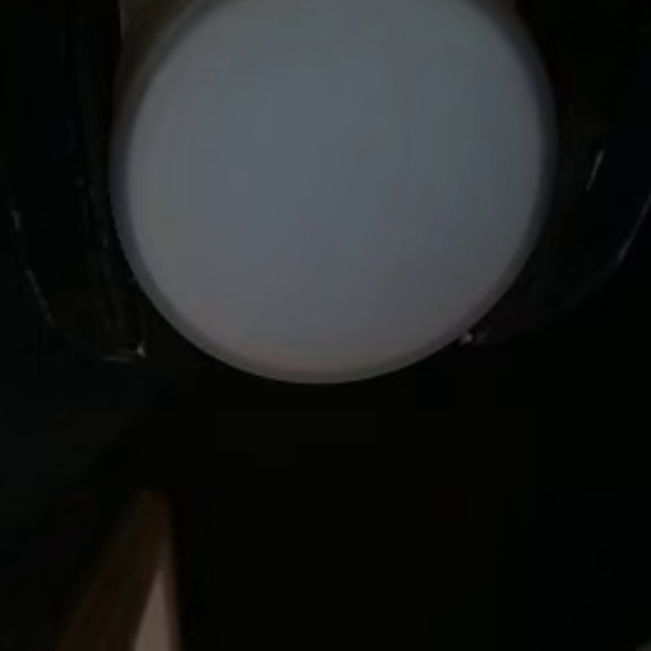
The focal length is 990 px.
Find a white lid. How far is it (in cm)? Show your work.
Location: (334, 136)
Edge pixels: (116, 170), (547, 170)
Apparent span = 547 - 116 = 431 px
True span ~ 3.1 cm
Depth = focal length * true span / apparent span = 990 * 3.1 / 431 = 7.1 cm
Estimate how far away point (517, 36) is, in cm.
6.6
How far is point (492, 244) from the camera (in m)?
0.074
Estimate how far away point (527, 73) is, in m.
0.067
